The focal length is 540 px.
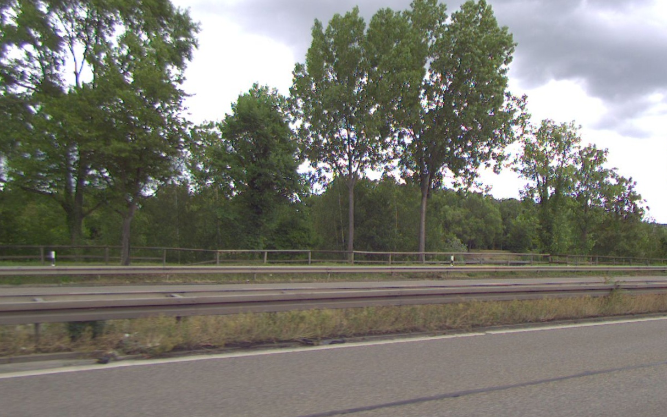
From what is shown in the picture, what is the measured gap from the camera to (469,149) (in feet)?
116

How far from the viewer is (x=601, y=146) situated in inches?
1972

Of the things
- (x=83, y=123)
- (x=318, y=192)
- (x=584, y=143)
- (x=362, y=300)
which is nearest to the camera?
(x=362, y=300)

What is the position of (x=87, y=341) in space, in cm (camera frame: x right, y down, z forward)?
(-351, 183, 778)

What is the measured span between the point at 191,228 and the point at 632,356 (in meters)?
31.0

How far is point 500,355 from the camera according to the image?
7.66 meters

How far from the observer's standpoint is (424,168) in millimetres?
38727

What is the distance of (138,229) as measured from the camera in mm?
35587

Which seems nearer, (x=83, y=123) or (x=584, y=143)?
(x=83, y=123)

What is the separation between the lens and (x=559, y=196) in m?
50.8

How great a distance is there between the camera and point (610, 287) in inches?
545

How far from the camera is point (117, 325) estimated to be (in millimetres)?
8265

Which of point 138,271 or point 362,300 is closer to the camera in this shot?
point 362,300

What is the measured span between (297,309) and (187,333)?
1.83 meters

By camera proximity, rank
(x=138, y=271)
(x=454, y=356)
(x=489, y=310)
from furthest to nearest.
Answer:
(x=138, y=271), (x=489, y=310), (x=454, y=356)

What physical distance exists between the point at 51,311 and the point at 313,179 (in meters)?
29.5

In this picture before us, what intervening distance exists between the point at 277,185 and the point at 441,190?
13980mm

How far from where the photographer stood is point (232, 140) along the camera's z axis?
32.8 meters

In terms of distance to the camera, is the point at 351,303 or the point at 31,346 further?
the point at 351,303

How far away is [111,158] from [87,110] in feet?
8.85

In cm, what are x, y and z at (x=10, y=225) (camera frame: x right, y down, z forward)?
(-1746, 94, 3020)

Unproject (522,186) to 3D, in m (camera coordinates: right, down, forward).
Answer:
(17.25, -1.88, 48.87)

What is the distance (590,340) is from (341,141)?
28.1 meters
